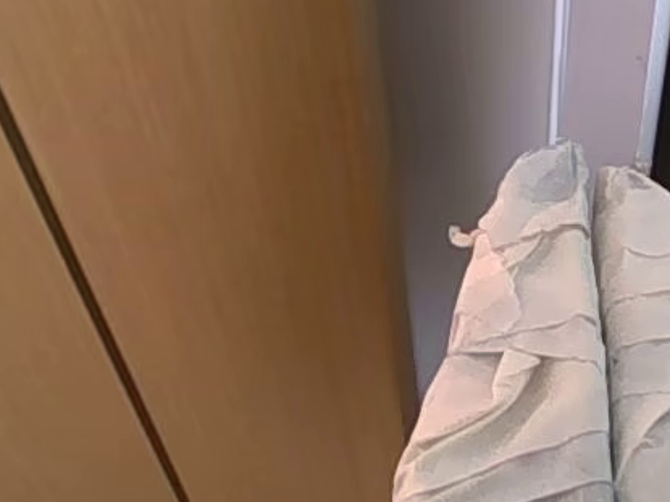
Prompt: Tell which is farther away: point <451, 83> or point <275, 36>.
Response: Point <451, 83>, it's more distant.

Prompt: point <525, 41> further from lens than point <163, 381>
Response: No.

Prompt: Can you tell how far point <641, 62> is from the camera?
Response: I'd estimate 532 mm.

Prompt: Checking: how far is point <294, 393> from my camera right now?
Response: About 595 mm from the camera.

Prompt: distance from point <163, 381> to point <641, 62>?
Response: approx 315 mm

Prompt: In this photo, does point <136, 451> lie less than 1400 mm from the point the shot was taken from?
Response: Yes.

Prompt: Could you work out the distance between point <294, 393> and point <136, 451>?
Response: Around 136 mm, point to point.

